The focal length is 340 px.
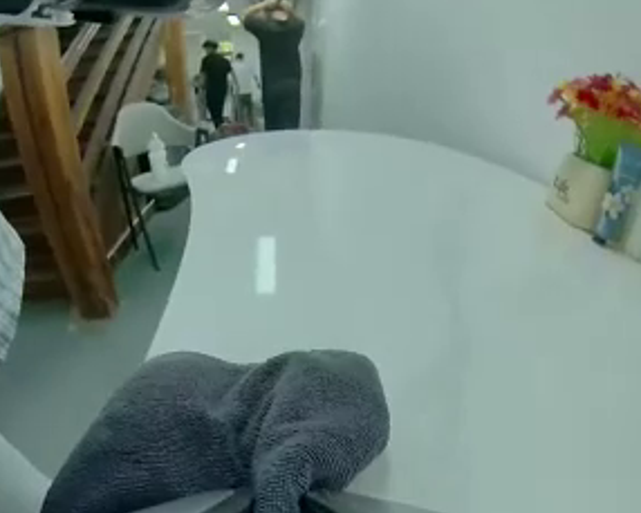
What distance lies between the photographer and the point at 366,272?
254mm

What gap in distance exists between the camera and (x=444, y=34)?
0.889m

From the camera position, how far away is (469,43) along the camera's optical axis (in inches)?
30.56

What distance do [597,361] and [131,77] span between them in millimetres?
2412

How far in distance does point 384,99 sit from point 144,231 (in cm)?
126.5

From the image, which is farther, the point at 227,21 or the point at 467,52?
the point at 227,21

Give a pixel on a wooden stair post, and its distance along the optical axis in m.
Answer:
(48, 166), 0.973 m

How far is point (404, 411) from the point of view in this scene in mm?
147

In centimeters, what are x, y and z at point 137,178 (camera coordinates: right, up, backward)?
(-88.7, 42.0, -156.4)

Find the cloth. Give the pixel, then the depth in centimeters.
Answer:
[238,426], 10.8 centimeters

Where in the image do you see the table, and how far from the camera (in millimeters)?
(512, 321), 212 millimeters

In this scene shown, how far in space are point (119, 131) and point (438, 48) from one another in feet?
4.819

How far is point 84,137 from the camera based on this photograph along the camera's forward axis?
4.377 ft

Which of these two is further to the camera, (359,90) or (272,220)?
(359,90)

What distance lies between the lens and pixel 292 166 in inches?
20.61

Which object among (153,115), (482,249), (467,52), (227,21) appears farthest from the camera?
(227,21)

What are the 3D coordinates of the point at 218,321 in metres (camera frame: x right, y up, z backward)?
(-0.062, -0.038, -0.197)

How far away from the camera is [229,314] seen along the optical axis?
0.204 metres

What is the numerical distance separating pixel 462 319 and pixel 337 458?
0.465 ft

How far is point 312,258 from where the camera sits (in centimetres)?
26.9
